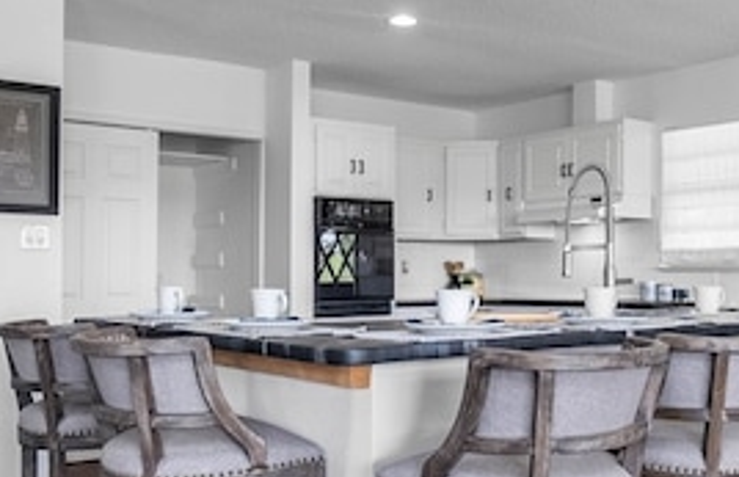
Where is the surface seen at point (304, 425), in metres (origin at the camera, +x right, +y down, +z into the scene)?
(-0.17, 0.51, 2.55)

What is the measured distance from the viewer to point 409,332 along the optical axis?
2.47m

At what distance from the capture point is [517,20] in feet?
16.3

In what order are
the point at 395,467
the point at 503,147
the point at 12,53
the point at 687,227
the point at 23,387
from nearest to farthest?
the point at 395,467
the point at 23,387
the point at 12,53
the point at 687,227
the point at 503,147

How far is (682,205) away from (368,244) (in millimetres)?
2164

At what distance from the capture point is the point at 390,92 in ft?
23.1

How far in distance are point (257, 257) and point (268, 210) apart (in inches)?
13.5

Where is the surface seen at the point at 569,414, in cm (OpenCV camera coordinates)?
(41, 36, 183)

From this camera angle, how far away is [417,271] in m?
7.45

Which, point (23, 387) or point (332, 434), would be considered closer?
point (332, 434)

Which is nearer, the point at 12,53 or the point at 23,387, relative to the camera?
the point at 23,387

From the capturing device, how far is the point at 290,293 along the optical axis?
6.06 m

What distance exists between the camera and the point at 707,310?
3506 millimetres

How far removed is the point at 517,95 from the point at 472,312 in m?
4.44

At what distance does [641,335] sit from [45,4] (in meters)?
3.20

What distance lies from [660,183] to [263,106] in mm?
2712

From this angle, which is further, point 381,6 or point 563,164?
point 563,164

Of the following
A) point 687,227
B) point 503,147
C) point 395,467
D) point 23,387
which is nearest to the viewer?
point 395,467

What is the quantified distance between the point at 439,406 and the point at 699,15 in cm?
321

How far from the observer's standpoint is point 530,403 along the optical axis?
1.82m

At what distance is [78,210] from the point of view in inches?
226

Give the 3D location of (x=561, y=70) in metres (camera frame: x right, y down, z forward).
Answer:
(1.29, -1.12, 6.14)

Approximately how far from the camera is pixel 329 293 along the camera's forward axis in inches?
247
